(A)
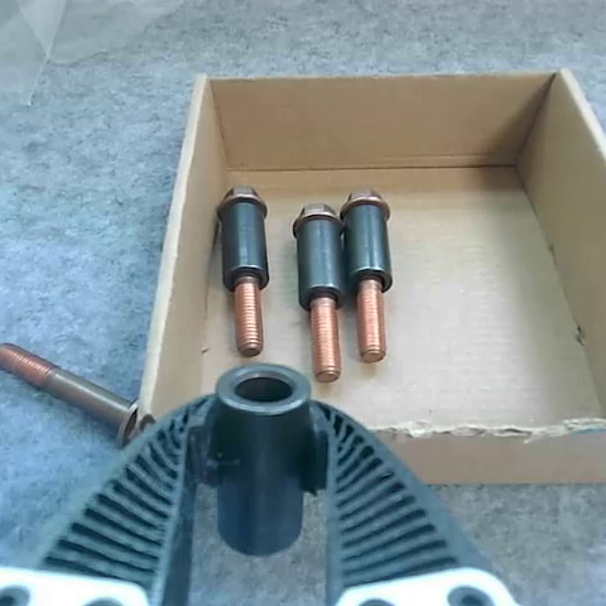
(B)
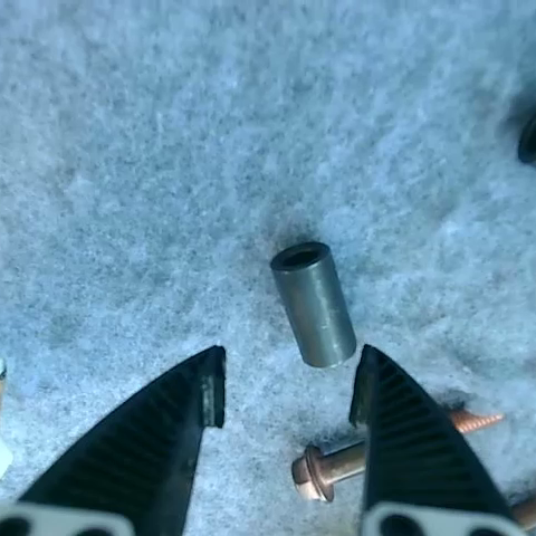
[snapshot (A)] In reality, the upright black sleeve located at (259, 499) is 2.3 centimetres wide.
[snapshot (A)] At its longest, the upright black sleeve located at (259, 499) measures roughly 4.1 centimetres.
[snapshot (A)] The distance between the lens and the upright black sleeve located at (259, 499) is 11.8 centimetres.
